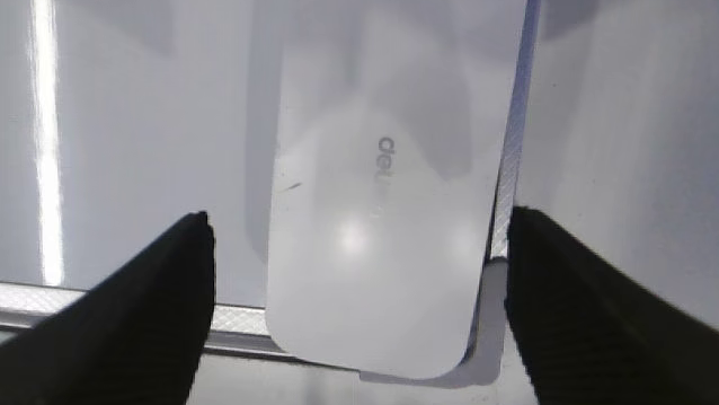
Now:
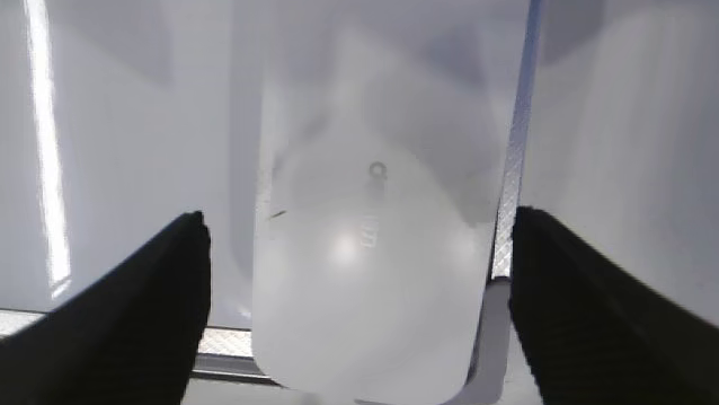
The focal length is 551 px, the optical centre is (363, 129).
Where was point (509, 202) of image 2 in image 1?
[508, 185]
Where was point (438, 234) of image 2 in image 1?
[442, 210]
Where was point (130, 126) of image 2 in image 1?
[148, 112]
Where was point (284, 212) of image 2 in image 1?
[299, 185]
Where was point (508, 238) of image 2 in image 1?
[506, 220]
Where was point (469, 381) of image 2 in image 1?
[467, 359]
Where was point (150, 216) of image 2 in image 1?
[166, 198]
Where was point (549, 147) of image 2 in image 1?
[548, 133]
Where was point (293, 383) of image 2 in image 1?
[303, 354]
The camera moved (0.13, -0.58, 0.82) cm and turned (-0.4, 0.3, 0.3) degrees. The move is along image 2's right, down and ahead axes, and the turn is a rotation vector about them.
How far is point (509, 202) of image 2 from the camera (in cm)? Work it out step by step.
In image 1: (508, 185)
Lens distortion: small
Corrected for the turn = (508, 185) rotated by (0.4, -0.3, -0.3) degrees = (505, 180)
Parallax in y = 180 - 202 = -22 px
Pixels from centre = 180 - 129 = 51 px
Depth = (focal length × move down - pixels from centre × move ahead) / parallax = (551 × (-0.58) - 51 × 0.82) / (-22) = (-319.58 - 41.82) / (-22) = -361.4 / (-22) = 16.4 cm
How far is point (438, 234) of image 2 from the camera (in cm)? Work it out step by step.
In image 1: (442, 210)
Lens distortion: small
Corrected for the turn = (442, 210) rotated by (0.4, -0.3, -0.3) degrees = (439, 206)
Parallax in y = 206 - 234 = -28 px
Pixels from centre = 206 - 129 = 77 px
Depth = (focal length × move down - pixels from centre × move ahead) / parallax = (551 × (-0.58) - 77 × 0.82) / (-28) = (-319.58 - 63.14) / (-28) = -382.72 / (-28) = 13.7 cm
